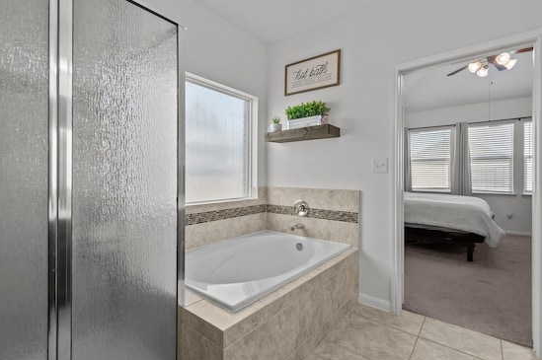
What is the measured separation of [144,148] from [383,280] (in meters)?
2.10

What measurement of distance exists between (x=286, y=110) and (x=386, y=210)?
1.29 metres

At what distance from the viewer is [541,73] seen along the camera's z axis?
161cm

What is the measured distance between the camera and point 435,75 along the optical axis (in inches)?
179

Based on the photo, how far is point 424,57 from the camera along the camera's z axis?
2.02 metres

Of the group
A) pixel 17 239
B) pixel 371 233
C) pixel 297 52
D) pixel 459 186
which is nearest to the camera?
pixel 17 239

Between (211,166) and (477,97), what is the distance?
5.30 metres

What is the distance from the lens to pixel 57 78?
763mm

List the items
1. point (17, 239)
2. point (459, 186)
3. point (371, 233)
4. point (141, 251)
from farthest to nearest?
point (459, 186) → point (371, 233) → point (141, 251) → point (17, 239)

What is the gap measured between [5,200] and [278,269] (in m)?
2.11

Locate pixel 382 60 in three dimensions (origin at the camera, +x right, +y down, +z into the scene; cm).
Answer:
(93, -100, 222)

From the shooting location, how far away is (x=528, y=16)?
166cm

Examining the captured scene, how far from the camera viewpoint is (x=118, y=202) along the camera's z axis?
0.92 metres

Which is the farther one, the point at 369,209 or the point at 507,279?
the point at 507,279

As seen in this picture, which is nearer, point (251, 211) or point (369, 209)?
point (369, 209)

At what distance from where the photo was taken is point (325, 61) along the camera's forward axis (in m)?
2.52

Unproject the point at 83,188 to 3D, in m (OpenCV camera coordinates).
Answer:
(-0.60, 0.03, 0.83)

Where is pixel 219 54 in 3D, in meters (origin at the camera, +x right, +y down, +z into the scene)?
(-0.48, -1.16, 2.44)

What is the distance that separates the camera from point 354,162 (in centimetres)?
236

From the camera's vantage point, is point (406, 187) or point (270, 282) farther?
point (406, 187)

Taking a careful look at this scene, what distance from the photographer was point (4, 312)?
27.4 inches

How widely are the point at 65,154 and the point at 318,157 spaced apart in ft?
6.92

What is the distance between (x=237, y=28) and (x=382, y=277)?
267 cm
